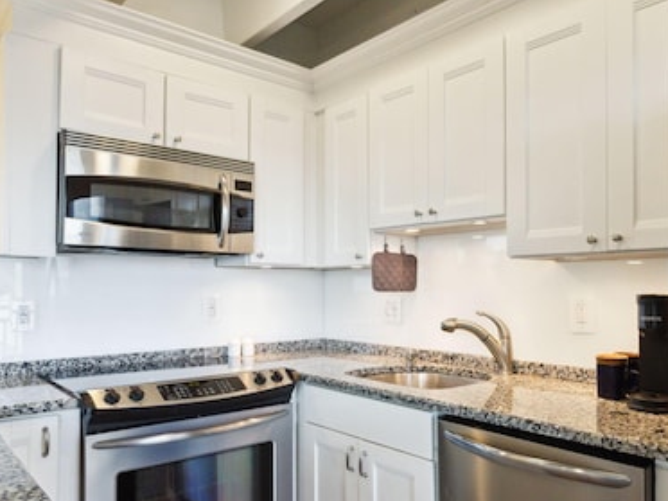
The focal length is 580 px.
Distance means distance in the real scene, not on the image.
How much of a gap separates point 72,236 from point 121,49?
2.80 ft

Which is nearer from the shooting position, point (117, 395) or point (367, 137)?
point (117, 395)

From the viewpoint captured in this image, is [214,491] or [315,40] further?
[315,40]

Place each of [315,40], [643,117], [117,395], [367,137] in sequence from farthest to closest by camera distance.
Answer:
[315,40] → [367,137] → [117,395] → [643,117]

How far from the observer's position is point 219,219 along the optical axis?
2632mm

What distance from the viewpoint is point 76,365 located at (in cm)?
254

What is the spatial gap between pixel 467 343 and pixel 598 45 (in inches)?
51.4

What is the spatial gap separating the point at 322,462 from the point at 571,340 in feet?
3.51

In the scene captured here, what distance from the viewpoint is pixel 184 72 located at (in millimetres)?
2706

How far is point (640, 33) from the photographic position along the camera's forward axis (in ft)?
5.55

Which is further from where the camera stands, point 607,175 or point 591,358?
point 591,358

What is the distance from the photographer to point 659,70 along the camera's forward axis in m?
1.63

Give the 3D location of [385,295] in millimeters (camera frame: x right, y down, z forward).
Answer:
(266, 234, 2936)

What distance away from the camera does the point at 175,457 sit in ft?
6.66

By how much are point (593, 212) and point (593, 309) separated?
47 centimetres

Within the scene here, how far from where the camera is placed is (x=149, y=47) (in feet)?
8.57

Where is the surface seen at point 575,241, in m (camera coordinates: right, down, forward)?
(0.77, -0.03, 1.80)

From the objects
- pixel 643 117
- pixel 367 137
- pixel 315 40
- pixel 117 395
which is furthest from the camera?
pixel 315 40

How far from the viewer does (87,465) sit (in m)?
1.89

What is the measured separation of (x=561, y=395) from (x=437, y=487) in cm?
49

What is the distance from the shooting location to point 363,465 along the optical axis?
2013 millimetres

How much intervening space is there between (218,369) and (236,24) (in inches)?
71.0

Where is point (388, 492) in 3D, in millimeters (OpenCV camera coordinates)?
(188, 827, 1911)
